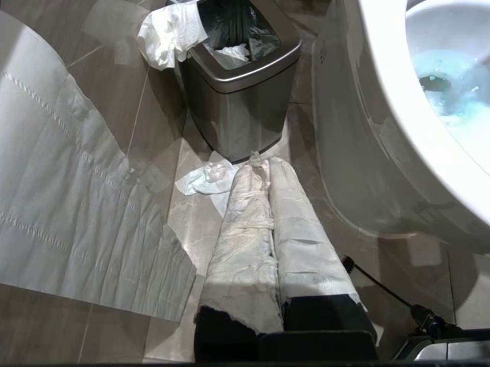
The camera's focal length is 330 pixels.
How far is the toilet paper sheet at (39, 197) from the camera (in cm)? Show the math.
True span ≈ 10.5 cm
Edge pixels: (21, 286), (66, 70)
Span in the image = √((66 - 21)² + (286 - 70)²) = 221 px
Depth = focal length · true span / span in the image = 330 · 10.5 / 221 = 15.7 cm
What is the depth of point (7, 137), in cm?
13.5
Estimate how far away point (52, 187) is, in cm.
16.5
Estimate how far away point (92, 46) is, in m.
0.386
